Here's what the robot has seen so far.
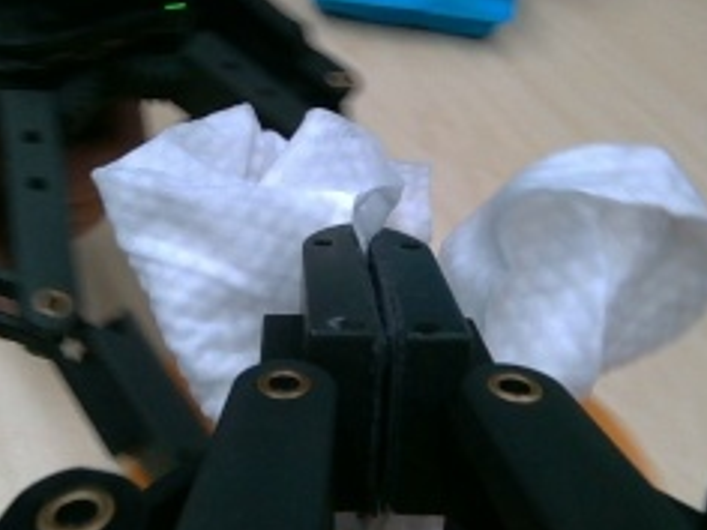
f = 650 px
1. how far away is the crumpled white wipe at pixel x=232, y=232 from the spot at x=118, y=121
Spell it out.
nine centimetres
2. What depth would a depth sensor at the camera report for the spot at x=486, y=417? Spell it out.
seven centimetres
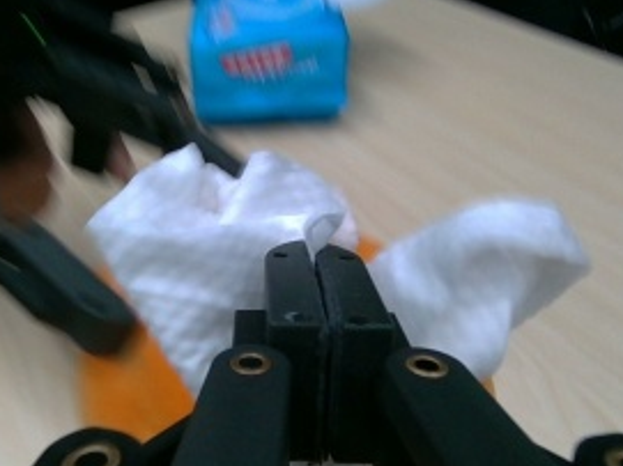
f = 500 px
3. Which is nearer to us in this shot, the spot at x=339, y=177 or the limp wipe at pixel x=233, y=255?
the limp wipe at pixel x=233, y=255
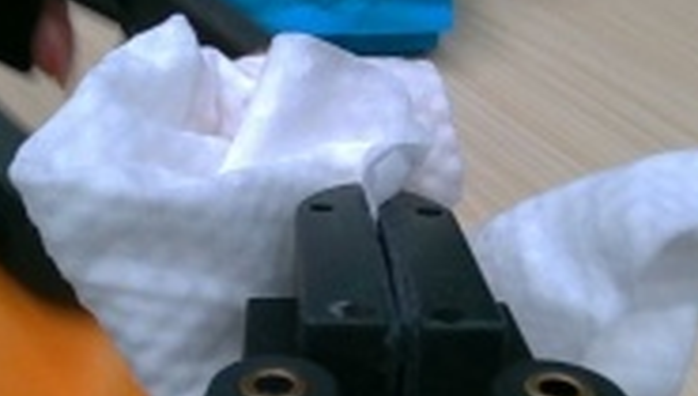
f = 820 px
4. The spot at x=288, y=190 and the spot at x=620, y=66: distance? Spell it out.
thirty-three centimetres
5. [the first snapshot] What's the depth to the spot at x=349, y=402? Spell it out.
eight centimetres
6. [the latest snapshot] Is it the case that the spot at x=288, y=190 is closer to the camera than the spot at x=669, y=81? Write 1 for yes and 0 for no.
1
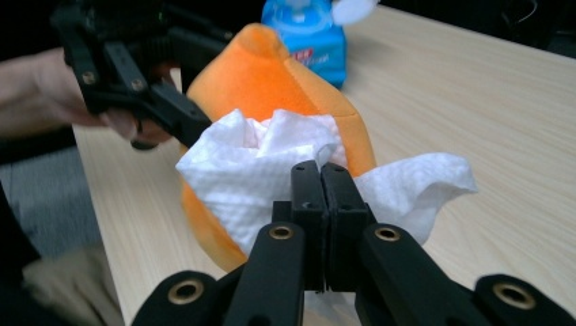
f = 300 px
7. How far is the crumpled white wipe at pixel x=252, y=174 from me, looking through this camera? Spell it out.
ten centimetres
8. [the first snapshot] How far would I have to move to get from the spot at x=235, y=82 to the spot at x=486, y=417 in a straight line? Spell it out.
eleven centimetres
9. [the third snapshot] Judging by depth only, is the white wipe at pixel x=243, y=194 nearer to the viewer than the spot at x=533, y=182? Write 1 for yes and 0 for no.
1
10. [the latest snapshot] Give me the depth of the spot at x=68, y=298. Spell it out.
thirty-two centimetres
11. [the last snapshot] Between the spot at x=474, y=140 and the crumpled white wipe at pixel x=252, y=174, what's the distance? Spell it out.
thirty centimetres
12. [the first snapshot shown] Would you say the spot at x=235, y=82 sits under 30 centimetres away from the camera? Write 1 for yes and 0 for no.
1
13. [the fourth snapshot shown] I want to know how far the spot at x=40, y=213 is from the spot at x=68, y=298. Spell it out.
one hundred nineteen centimetres
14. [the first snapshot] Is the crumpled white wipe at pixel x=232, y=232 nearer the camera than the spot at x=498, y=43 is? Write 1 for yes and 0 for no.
1
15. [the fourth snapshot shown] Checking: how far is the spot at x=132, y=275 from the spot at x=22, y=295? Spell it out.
sixteen centimetres
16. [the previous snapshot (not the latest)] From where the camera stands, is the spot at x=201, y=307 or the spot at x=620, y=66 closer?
the spot at x=201, y=307
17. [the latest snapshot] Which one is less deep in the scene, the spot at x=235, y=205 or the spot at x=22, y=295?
the spot at x=235, y=205
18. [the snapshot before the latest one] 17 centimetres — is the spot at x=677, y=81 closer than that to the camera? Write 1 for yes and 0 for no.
0
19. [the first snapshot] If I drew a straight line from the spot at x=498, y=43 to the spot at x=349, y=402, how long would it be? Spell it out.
thirty-five centimetres
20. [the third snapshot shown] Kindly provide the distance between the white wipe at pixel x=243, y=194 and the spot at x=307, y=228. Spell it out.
one centimetre
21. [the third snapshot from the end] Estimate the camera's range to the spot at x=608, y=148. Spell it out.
thirty-nine centimetres
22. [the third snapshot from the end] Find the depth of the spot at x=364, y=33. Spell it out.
fifty-one centimetres
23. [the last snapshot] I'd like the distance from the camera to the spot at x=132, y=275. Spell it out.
twenty-four centimetres
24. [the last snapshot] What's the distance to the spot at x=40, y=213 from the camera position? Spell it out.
one hundred twenty-one centimetres
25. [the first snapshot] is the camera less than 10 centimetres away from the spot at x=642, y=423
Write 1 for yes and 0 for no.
0
